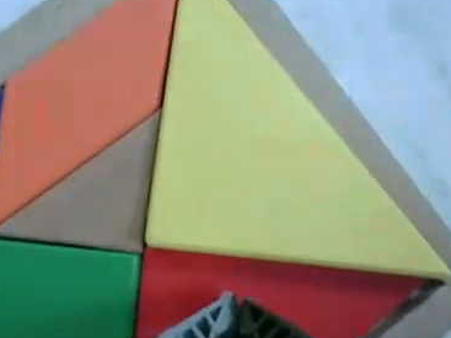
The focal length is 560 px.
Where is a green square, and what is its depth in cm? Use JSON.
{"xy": [49, 317], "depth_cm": 12.7}
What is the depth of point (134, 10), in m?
0.126
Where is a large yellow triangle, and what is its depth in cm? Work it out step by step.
Pixel: (258, 157)
Endpoints: (163, 247), (322, 115)
Span in pixels = √((322 − 163)² + (247 − 115)²) = 207 px
Real span ≈ 4.7 cm
Distance = focal length × real span / span in pixels = 560 × 4.7 / 207 = 12.7 cm
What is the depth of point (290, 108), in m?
0.128
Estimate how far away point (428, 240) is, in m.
0.131
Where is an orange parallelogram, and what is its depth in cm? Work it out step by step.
Pixel: (80, 95)
Endpoints: (49, 50), (115, 141)
Span in pixels = √((115 − 49)² + (141 − 50)²) = 112 px
Real span ≈ 2.5 cm
Distance = focal length × real span / span in pixels = 560 × 2.5 / 112 = 12.5 cm
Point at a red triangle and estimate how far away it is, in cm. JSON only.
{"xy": [301, 296], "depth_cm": 13.1}
